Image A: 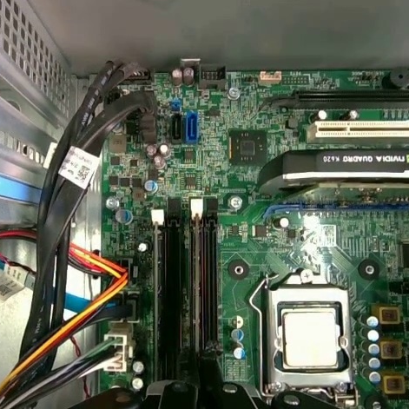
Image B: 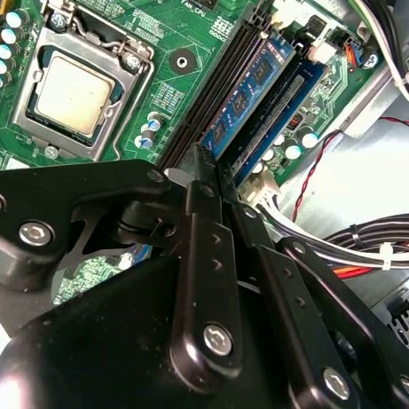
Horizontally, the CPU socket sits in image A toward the right.
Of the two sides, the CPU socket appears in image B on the left.
